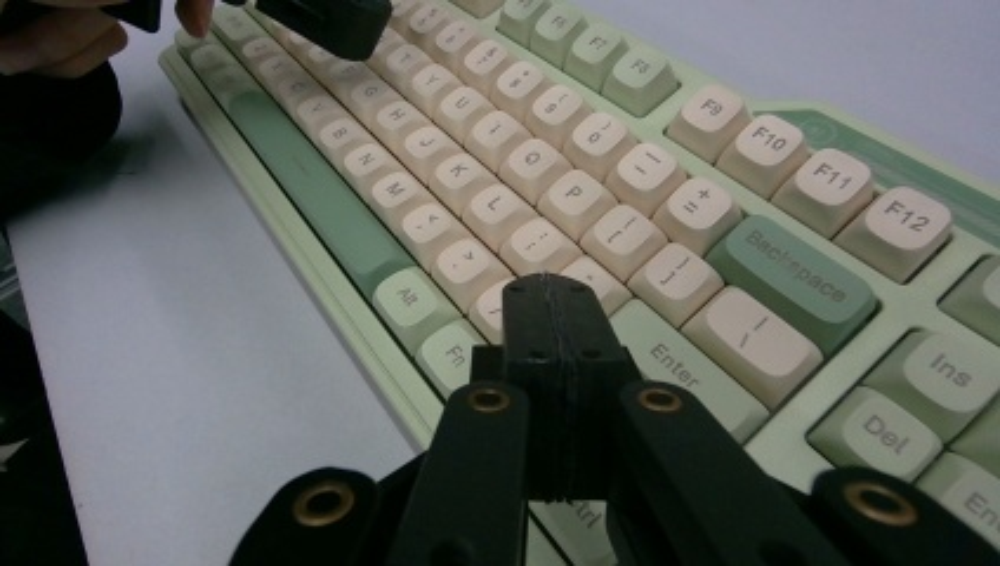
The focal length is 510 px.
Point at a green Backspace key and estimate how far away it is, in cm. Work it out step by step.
Position in the image: (788, 265)
Edge pixels: (771, 308), (815, 250)
Size in the image = √((815 − 771)² + (308 − 250)²) = 73 px
Real size ≈ 1.8 cm
Distance = focal length × real size / size in the image = 510 × 1.8 / 73 = 12.6 cm
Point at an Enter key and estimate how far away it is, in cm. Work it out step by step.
Position in the image: (673, 354)
Edge pixels: (617, 314), (752, 431)
Size in the image = √((752 − 617)² + (431 − 314)²) = 179 px
Real size ≈ 4.0 cm
Distance = focal length × real size / size in the image = 510 × 4.0 / 179 = 11.4 cm
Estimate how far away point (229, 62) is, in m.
0.222
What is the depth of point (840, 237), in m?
0.133
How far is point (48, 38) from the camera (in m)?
0.177
